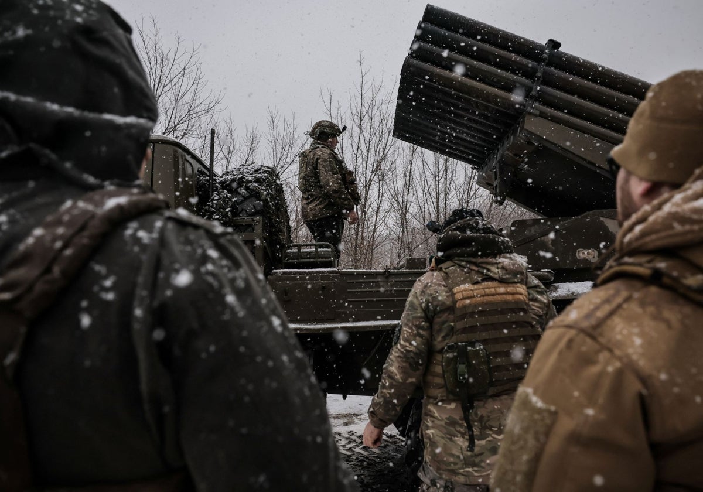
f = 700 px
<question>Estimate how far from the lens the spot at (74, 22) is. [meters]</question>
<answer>1.17</answer>
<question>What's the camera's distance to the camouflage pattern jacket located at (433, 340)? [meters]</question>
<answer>2.21</answer>
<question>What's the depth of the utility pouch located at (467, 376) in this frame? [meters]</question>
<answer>2.13</answer>
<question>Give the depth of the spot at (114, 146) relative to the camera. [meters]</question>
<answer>1.17</answer>
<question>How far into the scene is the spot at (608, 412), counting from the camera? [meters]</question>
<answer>1.23</answer>
